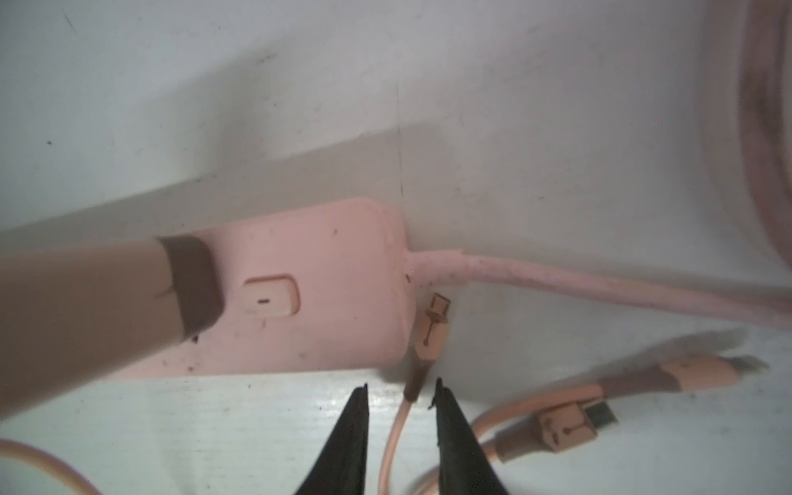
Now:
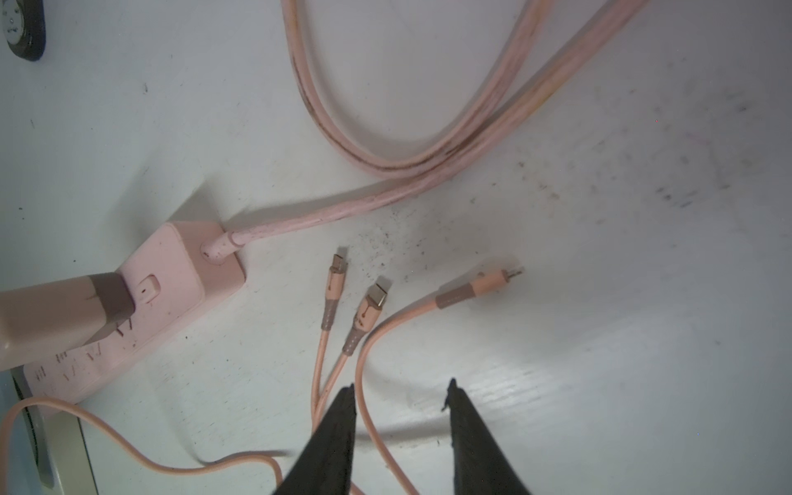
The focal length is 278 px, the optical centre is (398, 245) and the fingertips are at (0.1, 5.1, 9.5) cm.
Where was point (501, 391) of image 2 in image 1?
out of view
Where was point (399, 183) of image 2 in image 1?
out of view
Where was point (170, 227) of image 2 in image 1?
[374, 213]
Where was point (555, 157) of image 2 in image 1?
out of view
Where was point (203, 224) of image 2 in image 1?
[394, 213]
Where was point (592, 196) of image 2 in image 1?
out of view
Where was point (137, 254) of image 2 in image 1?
[265, 226]
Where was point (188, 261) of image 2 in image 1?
[393, 290]
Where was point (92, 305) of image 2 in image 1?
[167, 310]
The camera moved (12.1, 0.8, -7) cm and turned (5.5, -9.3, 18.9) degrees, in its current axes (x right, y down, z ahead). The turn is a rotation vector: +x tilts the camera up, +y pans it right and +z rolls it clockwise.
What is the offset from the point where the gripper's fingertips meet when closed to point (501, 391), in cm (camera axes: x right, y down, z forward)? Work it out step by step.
Same point in image 1: out of view, so can't triangulate
Estimated depth ≈ 12.5 cm
Right of the camera ≈ 4.6 cm
Down from the camera ≈ 6.1 cm
Offset = (right, down, depth) − fingertips = (4.6, 6.1, 12.5) − (0.1, 5.1, 9.5) = (4.5, 1.0, 3.0) cm
Between the fingers? no
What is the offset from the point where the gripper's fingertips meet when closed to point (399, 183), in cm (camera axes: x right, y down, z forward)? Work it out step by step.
Same point in image 1: out of view, so can't triangulate
Estimated depth ≈ 12.6 cm
Right of the camera ≈ 0.0 cm
Down from the camera ≈ -2.6 cm
Offset = (right, down, depth) − fingertips = (0.0, -2.6, 12.6) − (0.1, 5.1, 9.5) = (-0.1, -7.7, 3.1) cm
Between the fingers? no
